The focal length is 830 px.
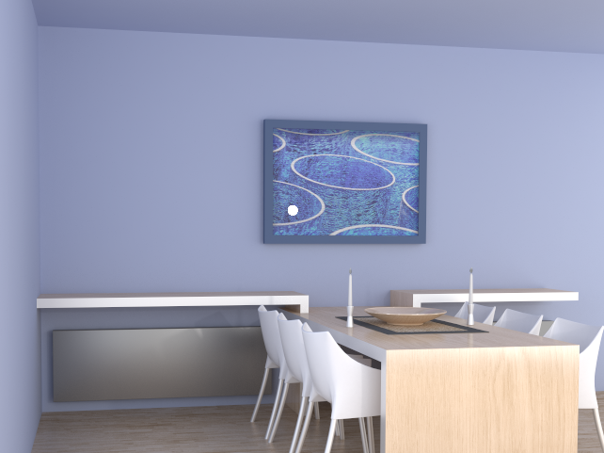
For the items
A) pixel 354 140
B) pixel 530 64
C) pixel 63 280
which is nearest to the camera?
pixel 63 280

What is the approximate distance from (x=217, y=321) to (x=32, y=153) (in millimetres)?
1832

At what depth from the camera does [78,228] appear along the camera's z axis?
5833 mm

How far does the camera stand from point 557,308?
22.1ft

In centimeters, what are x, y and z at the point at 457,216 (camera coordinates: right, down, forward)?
(120, -8, 654)

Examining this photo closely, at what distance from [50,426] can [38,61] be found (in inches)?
97.8

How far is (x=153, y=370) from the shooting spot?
5872mm

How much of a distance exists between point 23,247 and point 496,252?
12.4ft

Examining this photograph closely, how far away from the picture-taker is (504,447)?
4061 mm

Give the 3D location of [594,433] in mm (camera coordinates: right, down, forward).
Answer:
(1857, 1319, 5344)

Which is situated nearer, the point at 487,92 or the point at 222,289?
the point at 222,289

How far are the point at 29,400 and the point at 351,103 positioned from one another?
3200 millimetres

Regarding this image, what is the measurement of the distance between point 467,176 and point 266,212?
162 centimetres

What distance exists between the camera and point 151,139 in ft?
19.6

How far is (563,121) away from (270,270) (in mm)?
2629

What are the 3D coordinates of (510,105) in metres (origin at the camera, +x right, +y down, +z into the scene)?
(1.62, -0.93, 6.66)

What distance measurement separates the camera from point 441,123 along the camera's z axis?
652 cm

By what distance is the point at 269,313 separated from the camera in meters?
5.18

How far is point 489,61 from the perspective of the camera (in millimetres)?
6618

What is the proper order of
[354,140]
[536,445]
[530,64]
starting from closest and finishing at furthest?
[536,445] < [354,140] < [530,64]

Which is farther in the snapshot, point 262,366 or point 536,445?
point 262,366

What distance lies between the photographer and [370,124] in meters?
6.30

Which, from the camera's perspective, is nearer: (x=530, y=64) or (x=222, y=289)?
(x=222, y=289)
